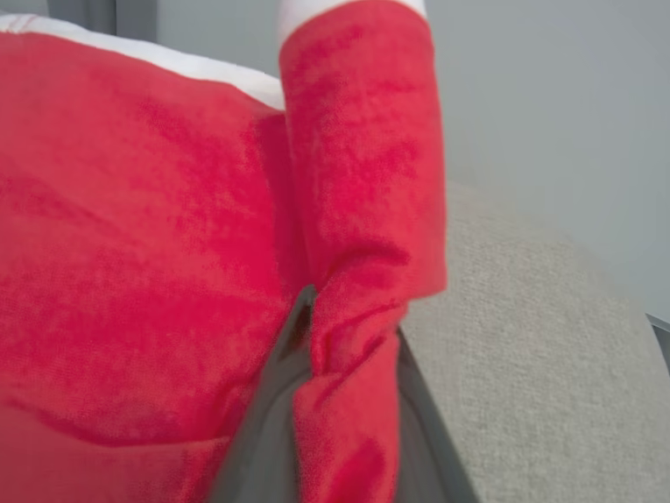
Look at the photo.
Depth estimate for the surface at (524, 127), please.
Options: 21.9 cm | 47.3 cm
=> 47.3 cm
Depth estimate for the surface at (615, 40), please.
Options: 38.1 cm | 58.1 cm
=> 38.1 cm
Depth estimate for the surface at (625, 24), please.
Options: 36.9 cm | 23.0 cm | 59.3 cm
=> 36.9 cm
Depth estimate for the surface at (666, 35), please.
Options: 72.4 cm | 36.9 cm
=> 36.9 cm
